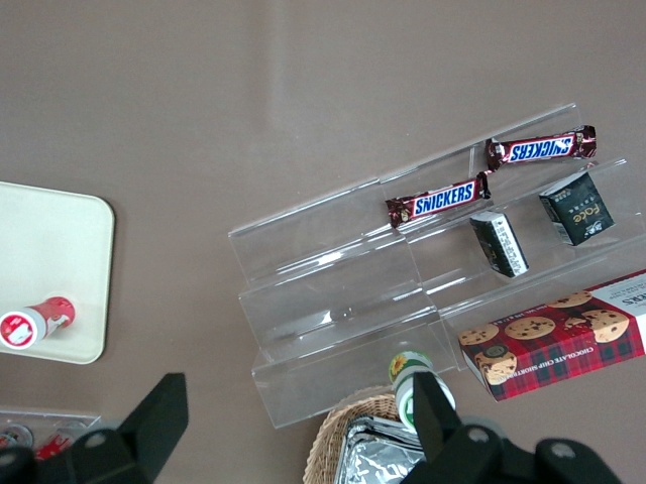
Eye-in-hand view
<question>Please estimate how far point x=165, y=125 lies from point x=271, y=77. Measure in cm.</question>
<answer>approximately 16.5 centimeters</answer>
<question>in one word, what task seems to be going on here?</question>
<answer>organizing</answer>
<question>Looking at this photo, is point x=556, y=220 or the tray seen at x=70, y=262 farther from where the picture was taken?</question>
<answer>the tray seen at x=70, y=262</answer>
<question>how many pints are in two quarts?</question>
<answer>four pints</answer>
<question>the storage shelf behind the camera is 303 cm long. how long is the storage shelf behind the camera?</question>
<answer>the storage shelf is 303 cm long.</answer>
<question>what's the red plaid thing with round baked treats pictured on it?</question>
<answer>a box of cookies</answer>
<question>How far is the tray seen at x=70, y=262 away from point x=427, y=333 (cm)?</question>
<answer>approximately 51.7 centimeters</answer>
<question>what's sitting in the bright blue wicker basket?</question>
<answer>the wicker basket is tan, not blue, and it has a shiny silver packet in it.</answer>
